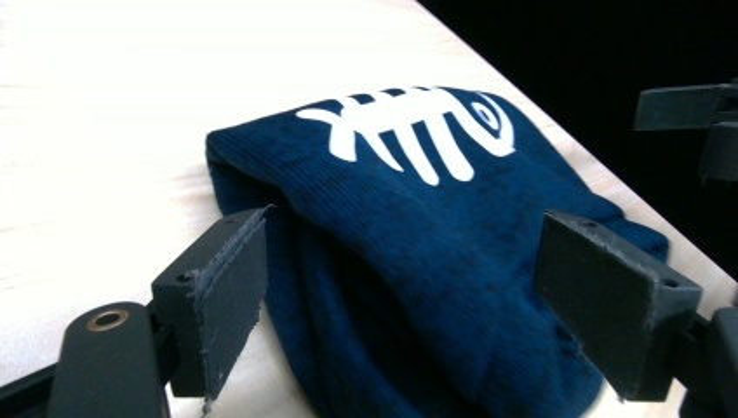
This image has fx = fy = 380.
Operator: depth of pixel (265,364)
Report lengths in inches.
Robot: The depth is 5.2 in.
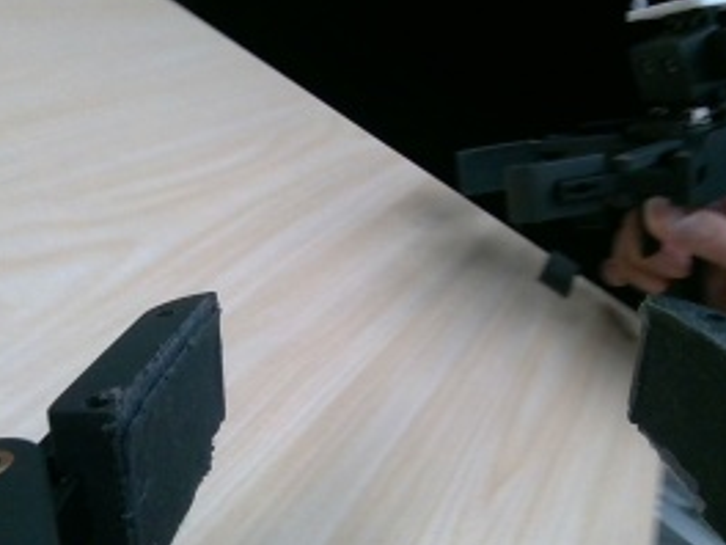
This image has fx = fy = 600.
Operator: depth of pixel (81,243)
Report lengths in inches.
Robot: The depth is 9.1 in.
